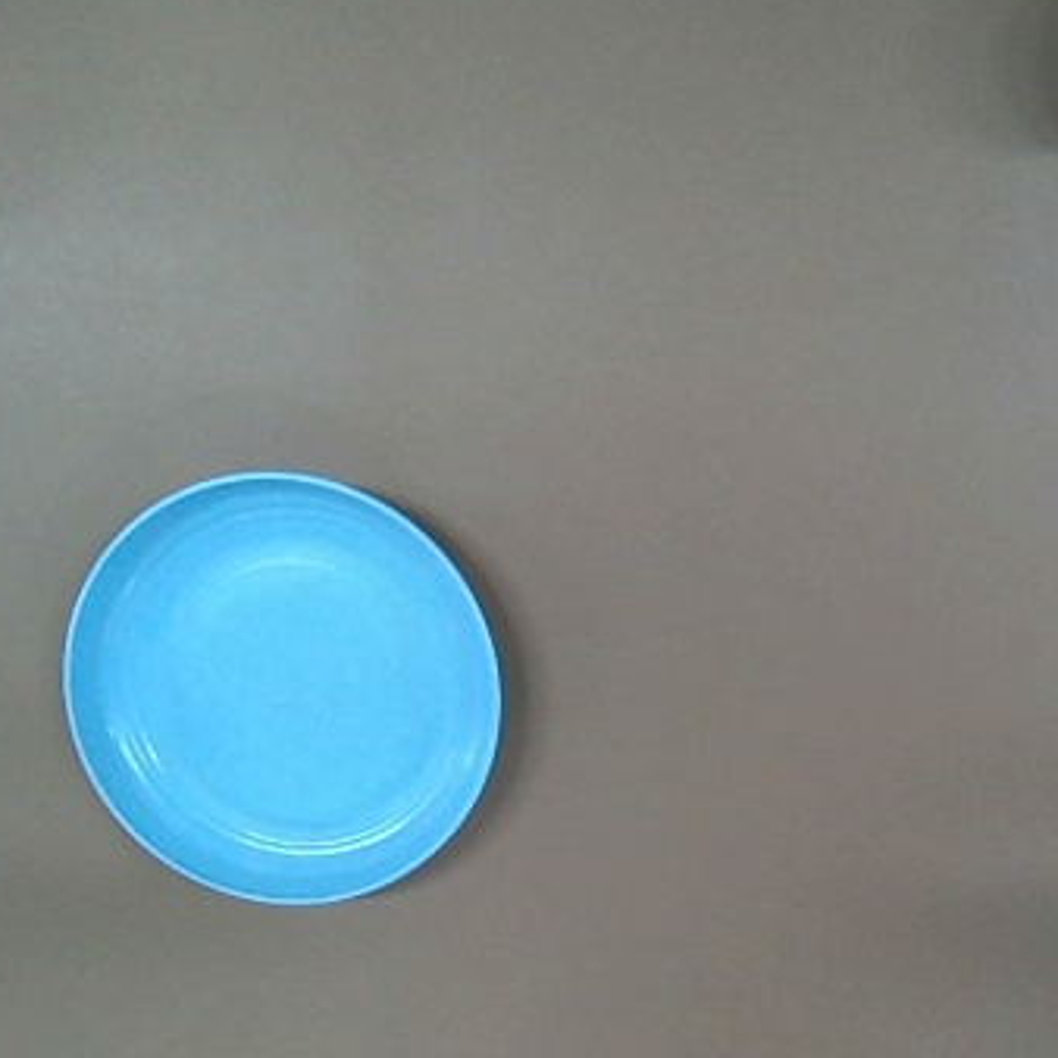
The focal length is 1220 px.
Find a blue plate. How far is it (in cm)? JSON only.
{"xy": [280, 674], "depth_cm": 56.0}
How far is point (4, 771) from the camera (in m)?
0.577
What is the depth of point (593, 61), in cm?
51.2
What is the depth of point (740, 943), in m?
0.588
